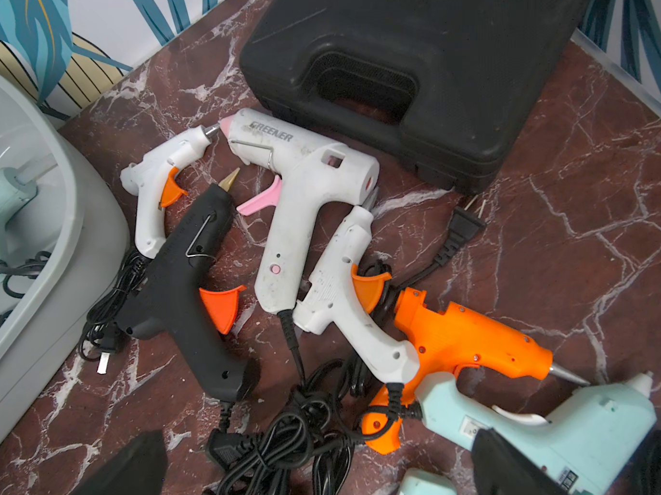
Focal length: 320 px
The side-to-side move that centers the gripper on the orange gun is 9.7cm to the right.
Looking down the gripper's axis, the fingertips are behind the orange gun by 11.9cm.
